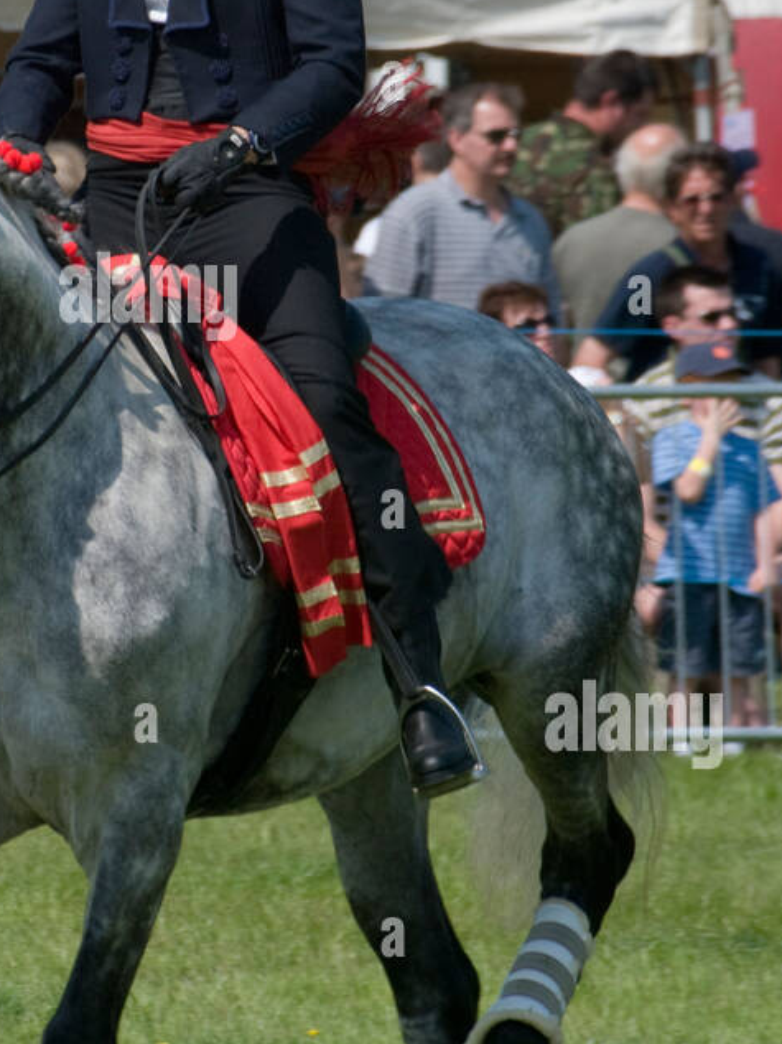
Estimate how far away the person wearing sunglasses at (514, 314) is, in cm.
1245.3
